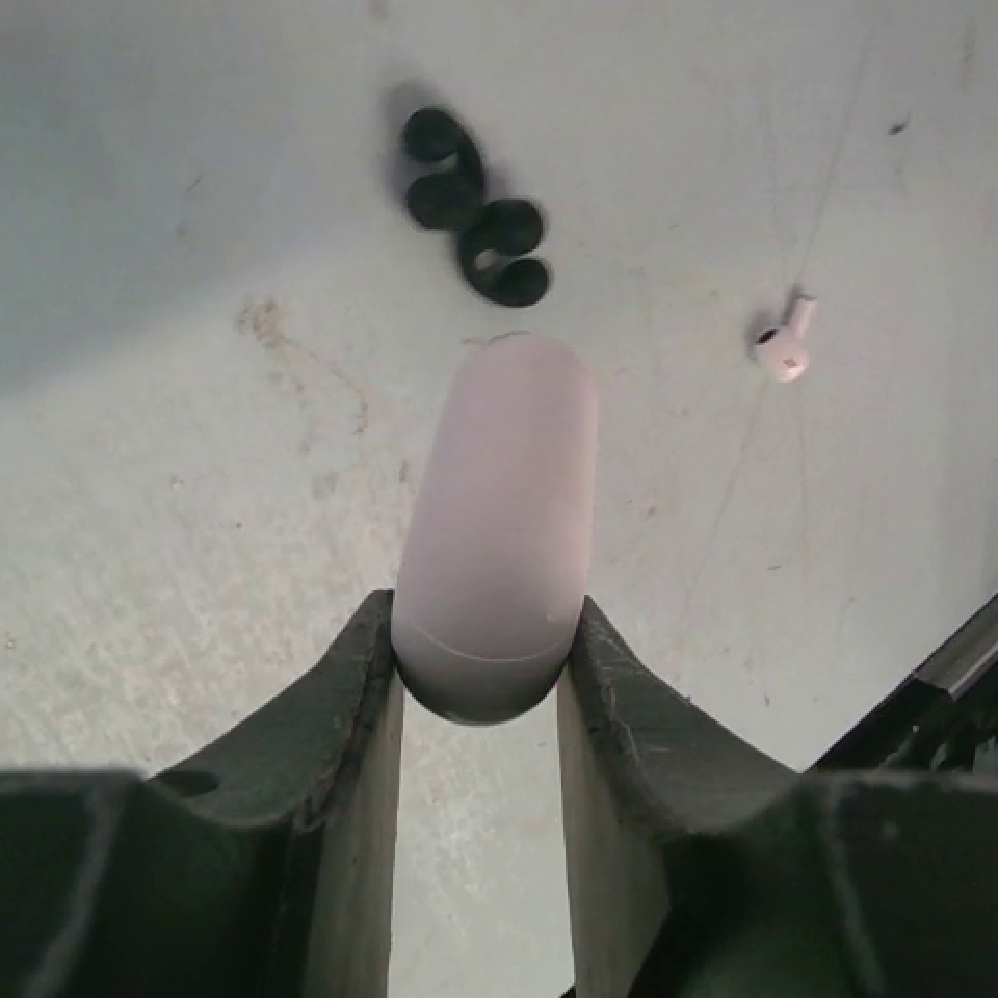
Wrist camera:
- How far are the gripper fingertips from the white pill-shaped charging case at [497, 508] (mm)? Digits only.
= 35
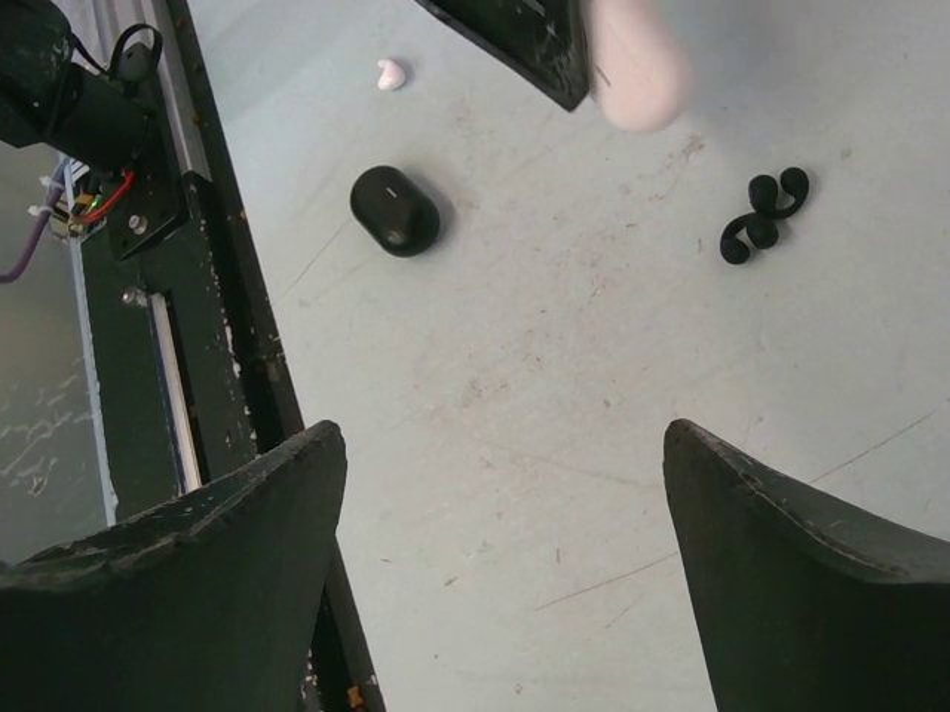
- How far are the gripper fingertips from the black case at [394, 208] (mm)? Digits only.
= 246
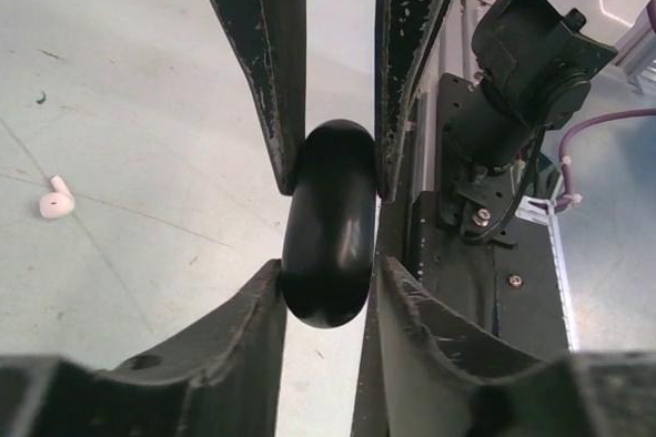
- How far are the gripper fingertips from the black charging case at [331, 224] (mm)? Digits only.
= 27
